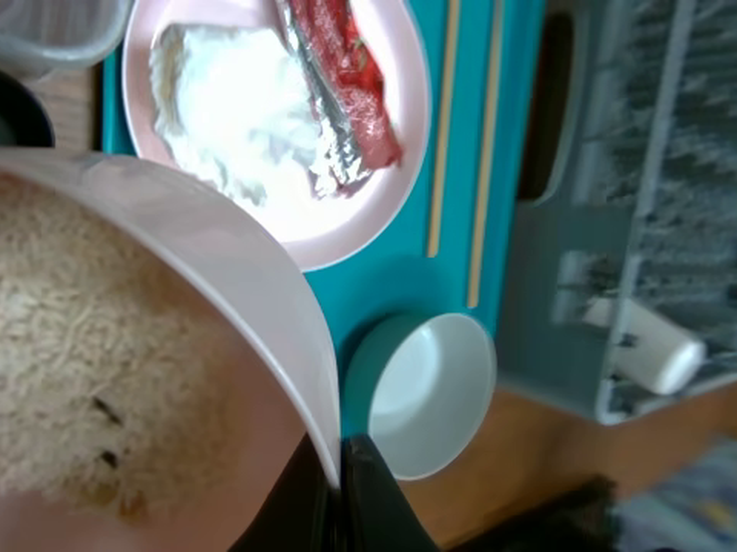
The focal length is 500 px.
lens-to-spot at (696, 443) distance	85.3 cm.
the spot at (691, 456)-the spot at (323, 258) closer to camera	The spot at (323, 258).
depth of the spot at (436, 419)	39.1 cm.
